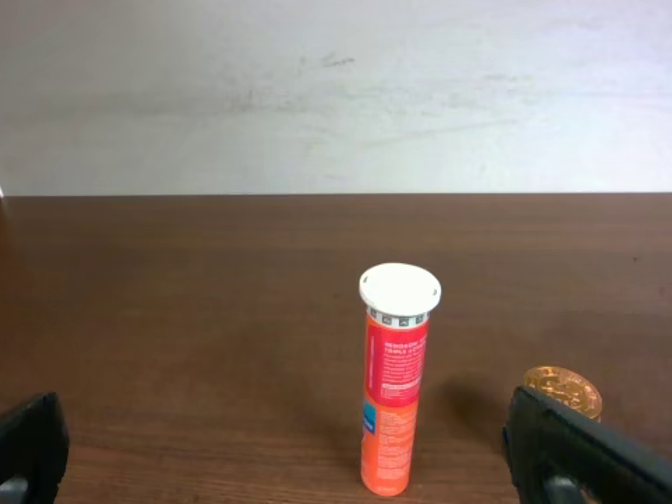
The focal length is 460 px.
Measure how far the white cap is from the gripper's fingertips.

Around 4.1 in to the white cap.

